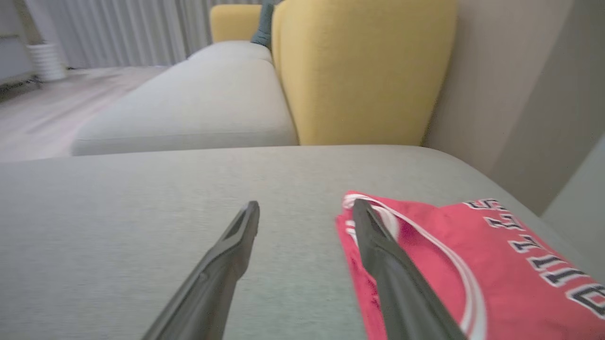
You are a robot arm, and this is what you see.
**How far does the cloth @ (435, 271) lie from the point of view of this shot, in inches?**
7.5

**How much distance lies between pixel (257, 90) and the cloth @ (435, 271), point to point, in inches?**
30.7

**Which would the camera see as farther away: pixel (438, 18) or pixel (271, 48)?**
pixel (271, 48)

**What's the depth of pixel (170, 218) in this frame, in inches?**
9.9

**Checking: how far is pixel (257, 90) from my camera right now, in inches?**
31.5

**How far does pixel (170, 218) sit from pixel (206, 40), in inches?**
146.4

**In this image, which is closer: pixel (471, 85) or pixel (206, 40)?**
pixel (471, 85)

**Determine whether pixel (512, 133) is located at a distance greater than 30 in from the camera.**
No

